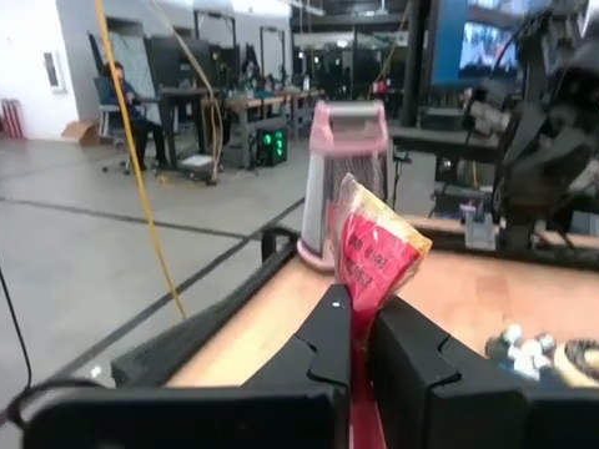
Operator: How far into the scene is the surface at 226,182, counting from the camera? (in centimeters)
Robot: That's 439.1 cm.
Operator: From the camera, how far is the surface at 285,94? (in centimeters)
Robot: Somewhere near 523.5 cm.
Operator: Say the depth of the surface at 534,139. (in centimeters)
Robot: 35.5 cm.
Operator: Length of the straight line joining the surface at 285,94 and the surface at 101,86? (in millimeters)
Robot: 2303 mm
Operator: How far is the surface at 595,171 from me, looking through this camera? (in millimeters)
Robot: Looks like 353 mm.
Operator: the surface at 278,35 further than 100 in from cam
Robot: Yes.
